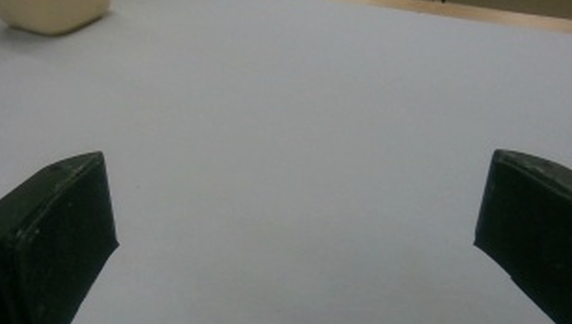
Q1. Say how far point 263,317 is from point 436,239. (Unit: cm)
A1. It's about 8.4 cm.

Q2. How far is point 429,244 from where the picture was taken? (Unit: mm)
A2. Estimated at 178 mm.

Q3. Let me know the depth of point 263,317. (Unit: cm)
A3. Looks like 15.1 cm.

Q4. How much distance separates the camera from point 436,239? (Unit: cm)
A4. Point 436,239 sits about 18.1 cm away.

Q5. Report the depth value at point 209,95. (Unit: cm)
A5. I'd estimate 27.7 cm.

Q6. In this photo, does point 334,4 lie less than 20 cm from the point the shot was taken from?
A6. No.

